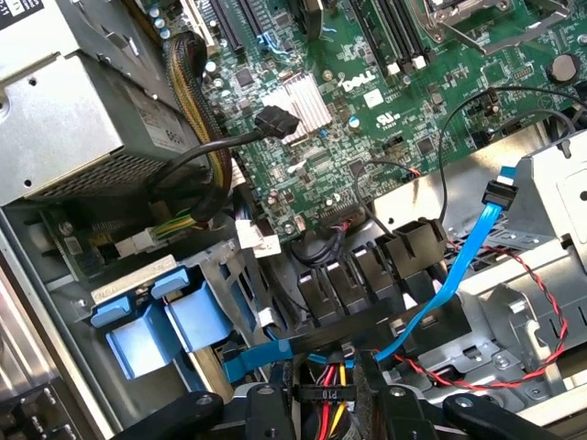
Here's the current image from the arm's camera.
**Give me the depth of the spot at (x=165, y=146). Report lengths in meters.**
0.211

**Next: the spot at (x=43, y=414) or the spot at (x=62, y=98), which is closer to the camera?**
spot at (x=62, y=98)

**Distance of the spot at (x=419, y=56) from the lens? Report lengths in meters.**
0.275

**If you stretched a string from the spot at (x=451, y=85) straight to the spot at (x=419, y=56), how long would it be? Report lengths in meters.**
0.041

